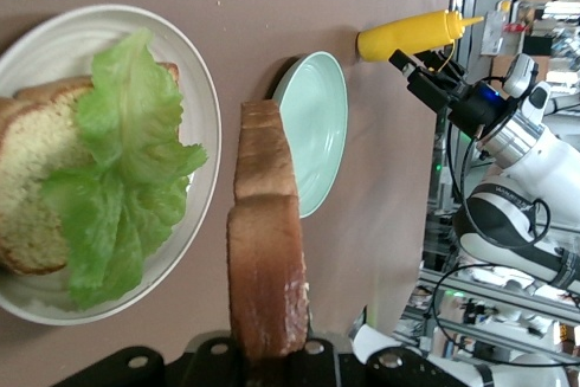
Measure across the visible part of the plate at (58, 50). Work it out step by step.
Physical size ≈ 19.3 cm
Edge pixels: (16, 313), (153, 13)
Apparent size = √((153 - 16)² + (313 - 13)²) = 330 px
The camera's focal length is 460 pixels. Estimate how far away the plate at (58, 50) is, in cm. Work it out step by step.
Distance = focal length × physical size / apparent size = 460 × 19.3 / 330 = 26.9 cm
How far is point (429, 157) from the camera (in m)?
1.439
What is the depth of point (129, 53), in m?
0.284
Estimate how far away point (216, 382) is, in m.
0.100
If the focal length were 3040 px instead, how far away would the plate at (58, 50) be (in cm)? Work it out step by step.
Distance = focal length × physical size / apparent size = 3040 × 19.3 / 330 = 177.8 cm
